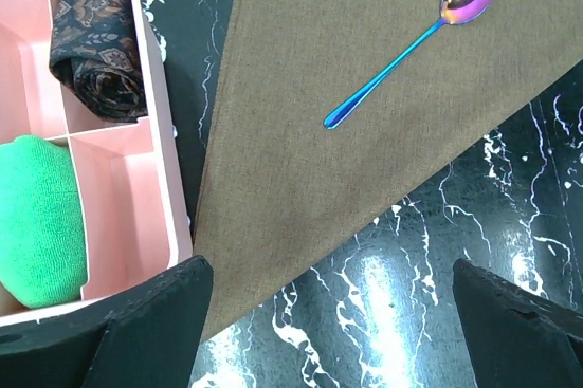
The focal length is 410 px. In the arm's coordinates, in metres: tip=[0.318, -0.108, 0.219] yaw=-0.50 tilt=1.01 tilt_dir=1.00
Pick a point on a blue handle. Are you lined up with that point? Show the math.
Blue handle: at (349, 105)
Spot straight below the gripper: (309, 269)
Gap right in the picture: about 0.033 m
Gap up in the picture: about 0.148 m
Picture right, in the arm's axes = (cos(yaw), sin(yaw)) = (cos(-0.50), sin(-0.50)) = (0.878, -0.479)
Picture up, in the arm's axes = (-sin(yaw), cos(yaw)) = (0.479, 0.878)
Move = gap right * picture right + gap up * picture up = 0.033 * (0.878, -0.479) + 0.148 * (0.479, 0.878) = (0.100, 0.114) m
New position = tip + move = (0.318, -0.108) + (0.100, 0.114) = (0.418, 0.006) m
Length of the move = sqrt(0.100^2 + 0.114^2) = 0.152 m
Lined up (within 0.02 m)? 0.152 >= 0.02, so no
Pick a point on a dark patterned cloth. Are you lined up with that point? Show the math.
Dark patterned cloth: at (95, 51)
Spot straight below the gripper: (309, 269)
Gap right in the picture: about -0.146 m
Gap up in the picture: about 0.138 m
Picture right, in the arm's axes = (cos(yaw), sin(yaw)) = (cos(-0.50), sin(-0.50)) = (0.878, -0.479)
Picture up, in the arm's axes = (-sin(yaw), cos(yaw)) = (0.479, 0.878)
Move = gap right * picture right + gap up * picture up = -0.146 * (0.878, -0.479) + 0.138 * (0.479, 0.878) = (-0.062, 0.191) m
New position = tip + move = (0.318, -0.108) + (-0.062, 0.191) = (0.256, 0.083) m
Length of the move = sqrt((-0.062)^2 + 0.191^2) = 0.201 m
Lined up (within 0.02 m)? 0.201 >= 0.02, so no
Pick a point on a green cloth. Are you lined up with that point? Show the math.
Green cloth: at (43, 255)
Spot straight below the gripper: (309, 269)
Gap right in the picture: about -0.171 m
Gap up in the picture: about 0.006 m
Picture right, in the arm's axes = (cos(yaw), sin(yaw)) = (cos(-0.50), sin(-0.50)) = (0.878, -0.479)
Picture up, in the arm's axes = (-sin(yaw), cos(yaw)) = (0.479, 0.878)
Move = gap right * picture right + gap up * picture up = -0.171 * (0.878, -0.479) + 0.006 * (0.479, 0.878) = (-0.147, 0.087) m
New position = tip + move = (0.318, -0.108) + (-0.147, 0.087) = (0.171, -0.021) m
Length of the move = sqrt((-0.147)^2 + 0.087^2) = 0.171 m
Lined up (within 0.02 m)? 0.171 >= 0.02, so no
